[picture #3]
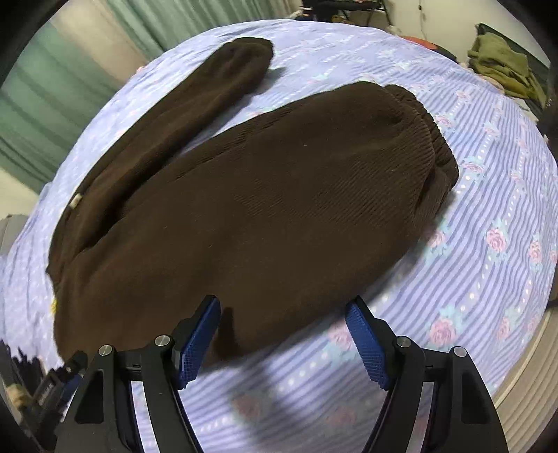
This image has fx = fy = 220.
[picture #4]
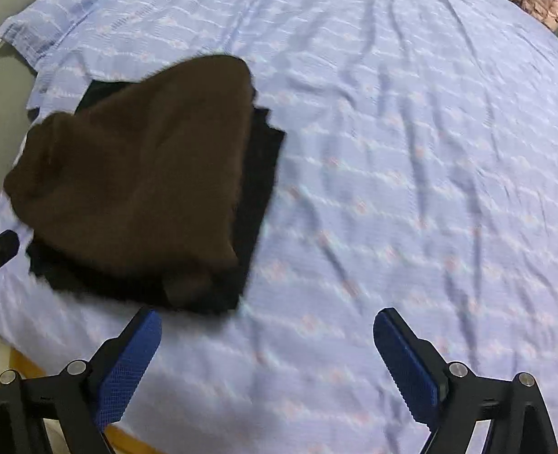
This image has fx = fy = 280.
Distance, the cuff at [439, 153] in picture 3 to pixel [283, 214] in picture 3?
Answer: A string stretched from the cuff at [439, 153] in picture 3 to pixel [283, 214] in picture 3 would measure 110 mm.
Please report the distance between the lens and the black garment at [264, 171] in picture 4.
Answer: Looking through the camera, the black garment at [264, 171] in picture 4 is about 295 mm away.
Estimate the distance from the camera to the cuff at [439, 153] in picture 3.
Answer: The range from the camera to the cuff at [439, 153] in picture 3 is 102 mm.
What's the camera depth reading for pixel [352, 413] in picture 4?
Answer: Measured from the camera, pixel [352, 413] in picture 4 is 254 mm away.
